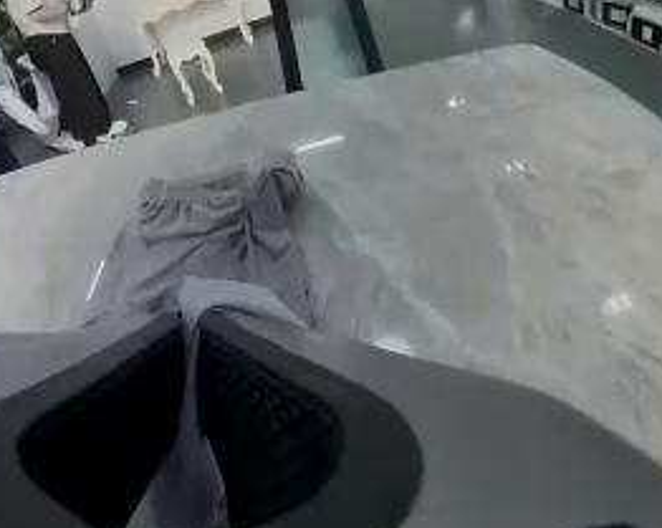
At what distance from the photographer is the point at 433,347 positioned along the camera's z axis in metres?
0.29

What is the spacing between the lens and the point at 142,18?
2570 mm

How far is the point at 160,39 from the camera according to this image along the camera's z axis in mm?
2931

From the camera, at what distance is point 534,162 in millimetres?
379

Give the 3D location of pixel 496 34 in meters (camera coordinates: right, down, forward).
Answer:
(1.135, -1.322, 2.164)

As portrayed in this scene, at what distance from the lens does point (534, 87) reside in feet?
1.49

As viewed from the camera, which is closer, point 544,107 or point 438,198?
point 438,198

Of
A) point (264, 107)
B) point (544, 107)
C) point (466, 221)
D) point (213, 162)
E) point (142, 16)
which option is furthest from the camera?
point (142, 16)

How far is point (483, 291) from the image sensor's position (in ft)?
1.02

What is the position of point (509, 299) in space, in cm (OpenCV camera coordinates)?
(13.2, 3.0, 30.2)

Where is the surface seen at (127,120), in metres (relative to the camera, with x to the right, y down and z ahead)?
(-1.471, -1.010, 2.383)

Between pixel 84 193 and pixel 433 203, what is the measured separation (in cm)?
49.4

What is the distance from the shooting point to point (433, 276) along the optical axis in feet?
1.07

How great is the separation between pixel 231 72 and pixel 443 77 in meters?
2.51

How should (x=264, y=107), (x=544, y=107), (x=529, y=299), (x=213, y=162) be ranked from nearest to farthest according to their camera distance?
(x=529, y=299)
(x=544, y=107)
(x=213, y=162)
(x=264, y=107)

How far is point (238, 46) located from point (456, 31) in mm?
1821

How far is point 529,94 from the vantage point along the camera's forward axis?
446mm

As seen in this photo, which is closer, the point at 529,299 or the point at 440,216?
the point at 529,299

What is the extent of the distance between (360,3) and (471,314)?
5.073ft

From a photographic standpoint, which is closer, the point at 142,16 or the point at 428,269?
the point at 428,269

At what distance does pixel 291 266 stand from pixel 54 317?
26.0 cm

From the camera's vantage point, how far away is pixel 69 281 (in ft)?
1.26

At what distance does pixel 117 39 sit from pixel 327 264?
3978 mm
